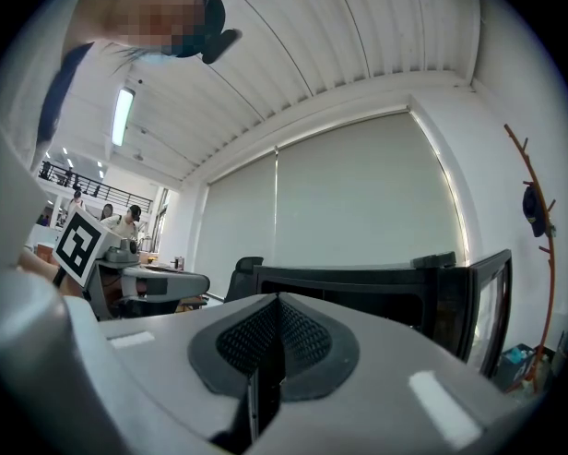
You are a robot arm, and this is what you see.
(1) Distance, the spot at [218, 139] to the spot at [360, 281]? Use m. A rough figure will do.
Solution: about 2.5m
(2) Distance, the spot at [158, 179] to the spot at [305, 245]? Use m. A rough figure will do.
Solution: about 3.4m
(3) Distance, the spot at [379, 123] to the spot at [302, 197]? Use m. A rough figure will do.
Solution: about 1.2m
(4) I'd like the distance from the camera to the spot at [302, 197]. Use m. A rough figure will do.
Solution: about 1.4m
